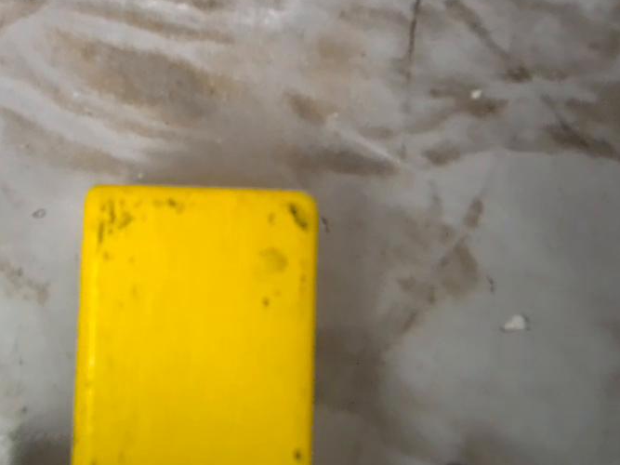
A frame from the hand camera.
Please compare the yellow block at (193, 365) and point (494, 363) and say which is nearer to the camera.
The yellow block at (193, 365)

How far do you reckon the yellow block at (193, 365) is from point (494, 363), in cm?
5.4 cm

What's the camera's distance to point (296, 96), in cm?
10.5 cm

